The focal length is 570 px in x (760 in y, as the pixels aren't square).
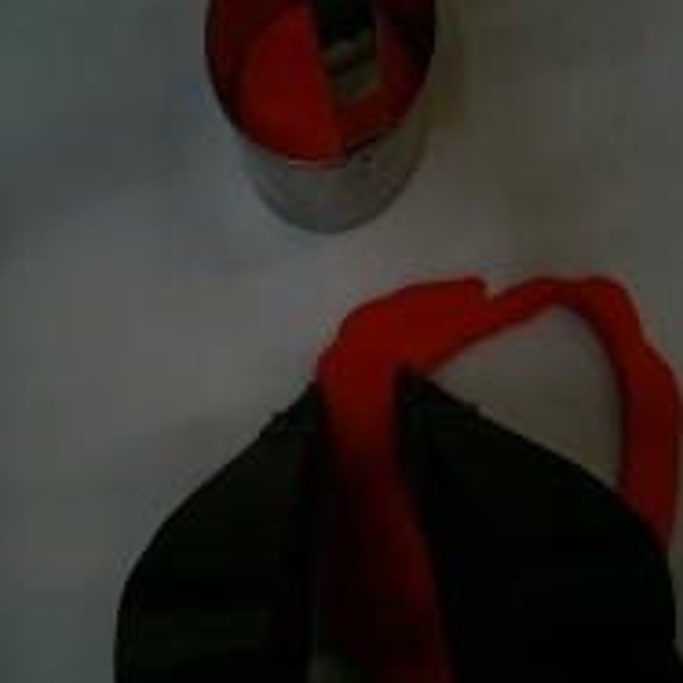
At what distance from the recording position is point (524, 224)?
158mm

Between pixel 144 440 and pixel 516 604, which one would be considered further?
pixel 144 440

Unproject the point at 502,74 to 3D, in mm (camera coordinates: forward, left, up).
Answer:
(166, -47, 59)

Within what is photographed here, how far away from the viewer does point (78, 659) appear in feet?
0.493

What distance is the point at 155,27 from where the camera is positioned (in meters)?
0.183

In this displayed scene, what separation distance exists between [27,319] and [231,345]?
0.201 ft

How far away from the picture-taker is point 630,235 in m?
0.154

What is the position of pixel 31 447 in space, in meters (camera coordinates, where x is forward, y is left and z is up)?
(0.160, 0.087, -0.022)

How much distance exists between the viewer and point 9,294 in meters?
0.168

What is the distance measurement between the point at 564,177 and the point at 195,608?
13.3cm

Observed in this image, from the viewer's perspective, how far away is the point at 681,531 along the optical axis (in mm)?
140

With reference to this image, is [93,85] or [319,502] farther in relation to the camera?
[93,85]

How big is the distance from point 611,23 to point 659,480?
0.100 metres

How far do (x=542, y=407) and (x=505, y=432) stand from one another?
0.047 meters

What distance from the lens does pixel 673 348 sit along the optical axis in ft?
0.486

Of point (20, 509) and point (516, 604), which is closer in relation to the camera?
point (516, 604)

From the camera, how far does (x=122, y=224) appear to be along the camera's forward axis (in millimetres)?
172
